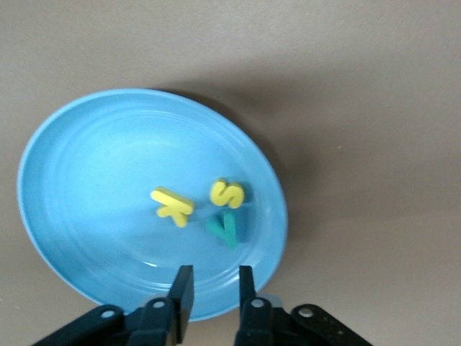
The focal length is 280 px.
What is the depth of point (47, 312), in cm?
28.4
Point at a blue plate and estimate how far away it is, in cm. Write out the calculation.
Pixel: (94, 158)
Edges: (17, 185), (287, 221)
Apparent size = √((287 − 17)² + (221 − 185)²) = 272 px
Actual size ≈ 19.3 cm
Distance from the camera = focal length × actual size ÷ apparent size = 280 × 19.3 ÷ 272 = 19.9 cm
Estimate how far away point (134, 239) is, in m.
0.231
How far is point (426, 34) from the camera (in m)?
0.169
